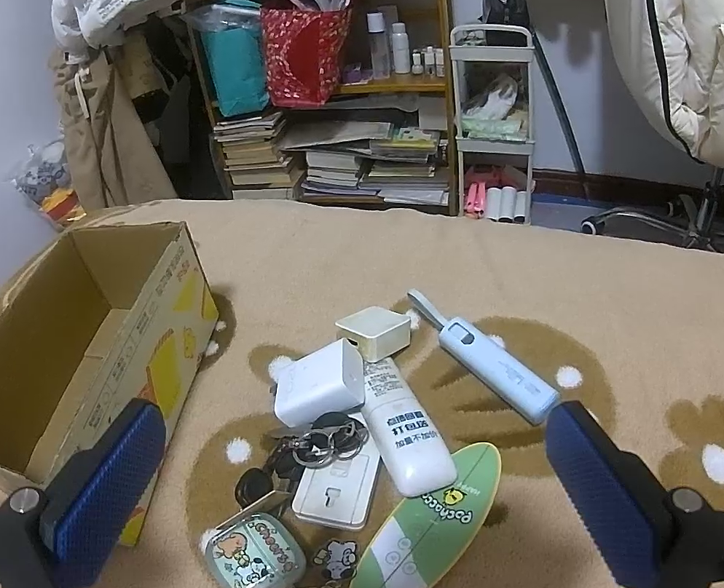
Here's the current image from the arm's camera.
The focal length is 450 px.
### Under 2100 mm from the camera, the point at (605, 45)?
Yes

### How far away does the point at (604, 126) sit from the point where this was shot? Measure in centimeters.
Approximately 114.7 cm

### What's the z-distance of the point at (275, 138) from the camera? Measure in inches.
Approximately 46.2 in

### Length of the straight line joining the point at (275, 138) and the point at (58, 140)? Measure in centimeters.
Approximately 74.2 cm

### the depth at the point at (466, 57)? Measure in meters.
Approximately 0.892 m

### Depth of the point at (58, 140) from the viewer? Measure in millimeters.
Approximately 1145 mm

